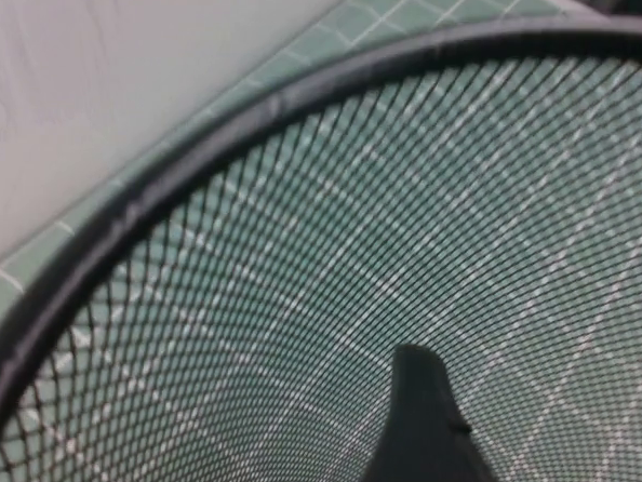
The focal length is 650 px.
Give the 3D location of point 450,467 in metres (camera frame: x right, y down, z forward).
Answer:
(0.014, 0.025, 0.072)

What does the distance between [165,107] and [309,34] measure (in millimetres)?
161

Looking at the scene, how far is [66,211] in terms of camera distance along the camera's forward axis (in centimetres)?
45.0

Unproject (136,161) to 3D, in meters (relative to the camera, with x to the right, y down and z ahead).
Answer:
(-0.138, -0.059, 0.489)

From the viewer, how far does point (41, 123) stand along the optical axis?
0.398m

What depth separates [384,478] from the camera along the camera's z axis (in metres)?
0.069

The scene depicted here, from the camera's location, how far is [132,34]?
1.386 feet

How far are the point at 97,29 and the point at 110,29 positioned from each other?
0.035 ft

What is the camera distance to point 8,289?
40.1 cm

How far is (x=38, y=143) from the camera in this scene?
40.4 centimetres

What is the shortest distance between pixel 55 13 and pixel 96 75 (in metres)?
0.053

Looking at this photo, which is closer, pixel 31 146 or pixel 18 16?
pixel 18 16

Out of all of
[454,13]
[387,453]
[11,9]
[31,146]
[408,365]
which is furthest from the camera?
[454,13]

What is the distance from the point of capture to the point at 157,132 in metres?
0.494

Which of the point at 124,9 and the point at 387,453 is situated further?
the point at 124,9

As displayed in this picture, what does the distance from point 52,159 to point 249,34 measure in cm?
19.3

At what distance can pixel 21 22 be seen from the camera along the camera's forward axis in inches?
13.84
